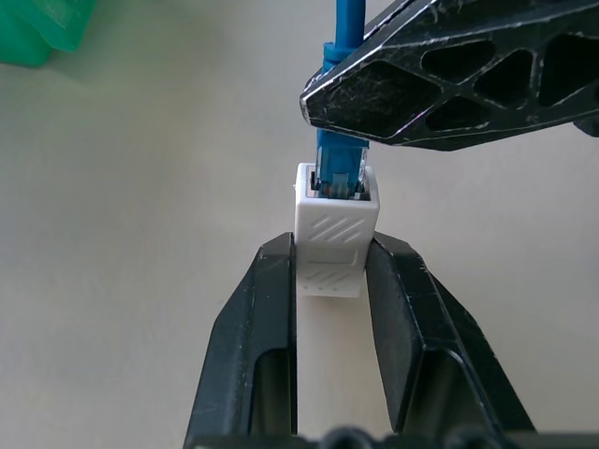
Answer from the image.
farther item, the spot at [141, 211] vs the spot at [365, 198]:
The spot at [141, 211]
distance between the spot at [365, 198] and the spot at [319, 165]:
14 mm
Euclidean the spot at [484, 128]–the spot at [183, 248]:
87 mm
the spot at [334, 219] vs the spot at [183, 248] closest:
The spot at [334, 219]
depth reading for the spot at [484, 128]:
64 mm
viewer distance to the spot at [319, 165]:
83 mm
d(the spot at [357, 255], the spot at [334, 219]):
13 mm
range to the spot at [357, 255]:
94 mm
